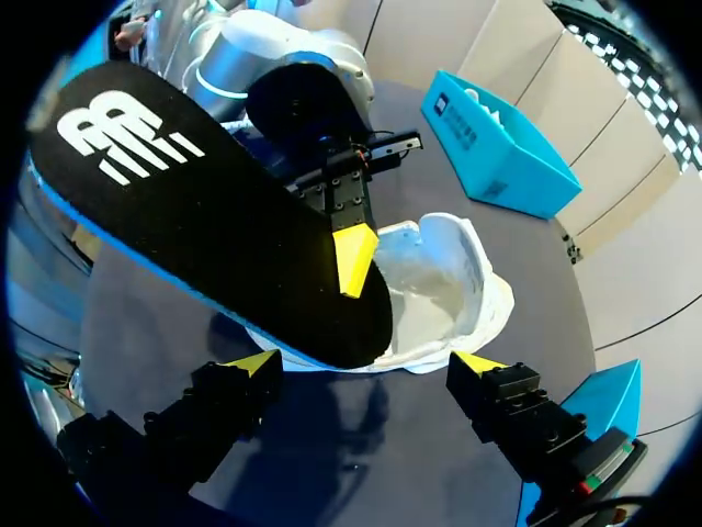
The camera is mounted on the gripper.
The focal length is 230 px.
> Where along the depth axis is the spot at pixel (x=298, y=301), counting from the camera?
Close to 9.4cm.
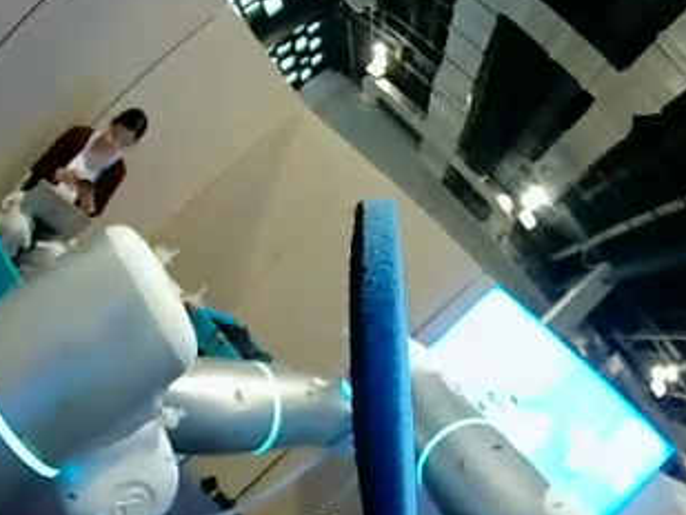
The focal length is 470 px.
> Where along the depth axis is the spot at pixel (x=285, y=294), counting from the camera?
Close to 243.0cm.
